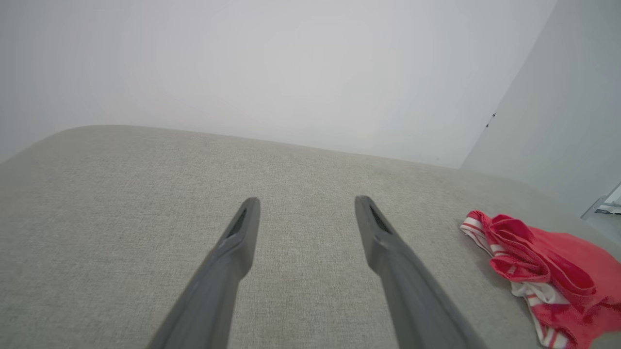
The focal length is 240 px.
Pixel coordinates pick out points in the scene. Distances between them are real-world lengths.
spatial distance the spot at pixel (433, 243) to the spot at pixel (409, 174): 7.5 inches
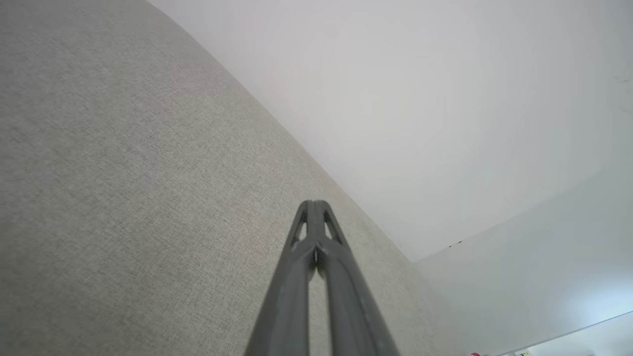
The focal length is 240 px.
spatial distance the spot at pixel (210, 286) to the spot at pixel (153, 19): 16.3 inches
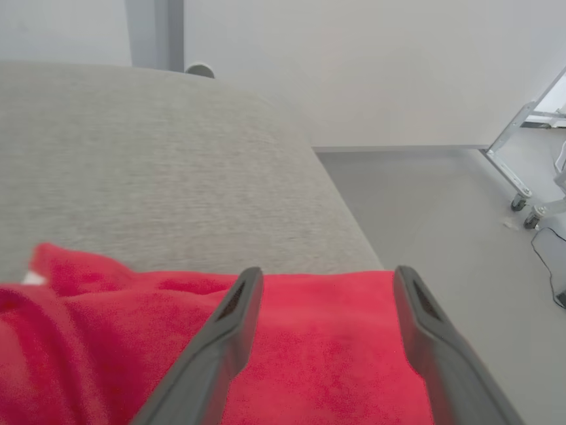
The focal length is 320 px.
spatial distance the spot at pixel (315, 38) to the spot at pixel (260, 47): 3.5 inches
